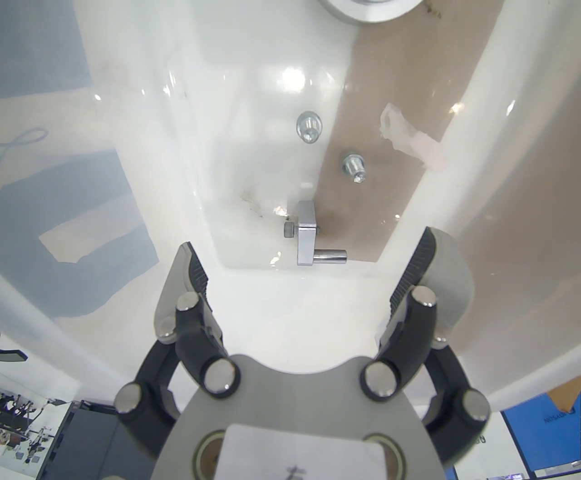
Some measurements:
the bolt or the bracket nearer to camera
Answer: The bolt.
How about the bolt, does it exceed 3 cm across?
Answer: Nope.
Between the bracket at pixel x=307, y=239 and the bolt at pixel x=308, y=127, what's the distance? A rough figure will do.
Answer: 6 cm.
